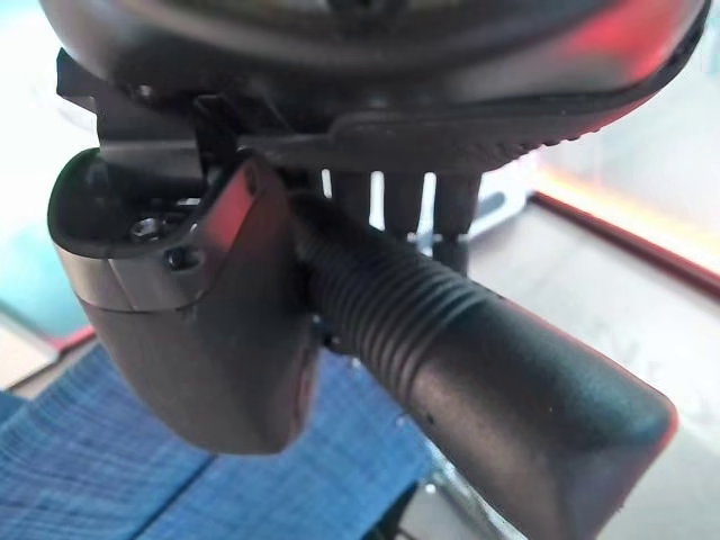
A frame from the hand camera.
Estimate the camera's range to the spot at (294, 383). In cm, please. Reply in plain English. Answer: Close to 8 centimetres.
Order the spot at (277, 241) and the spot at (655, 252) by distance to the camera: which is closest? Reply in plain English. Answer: The spot at (277, 241) is the nearer one.
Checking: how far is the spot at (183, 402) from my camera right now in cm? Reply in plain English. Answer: Close to 7 centimetres.
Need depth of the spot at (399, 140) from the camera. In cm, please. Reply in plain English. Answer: Close to 6 centimetres.
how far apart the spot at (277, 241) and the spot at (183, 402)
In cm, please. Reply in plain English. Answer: Roughly 4 centimetres in a straight line.
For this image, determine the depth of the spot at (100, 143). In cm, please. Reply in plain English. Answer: The depth is 6 centimetres.
